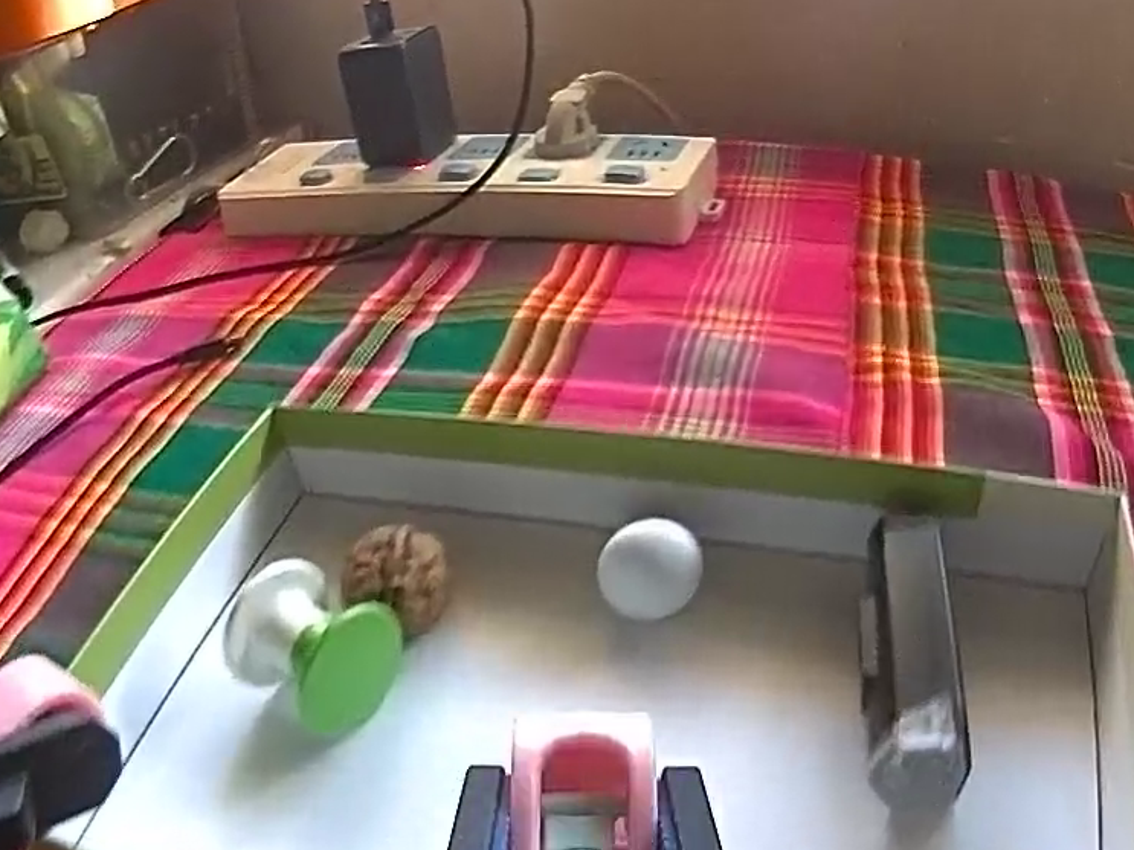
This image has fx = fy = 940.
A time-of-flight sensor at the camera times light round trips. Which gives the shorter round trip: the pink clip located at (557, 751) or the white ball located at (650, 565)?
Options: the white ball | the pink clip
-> the pink clip
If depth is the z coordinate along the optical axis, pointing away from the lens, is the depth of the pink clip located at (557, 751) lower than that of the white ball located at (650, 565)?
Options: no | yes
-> yes
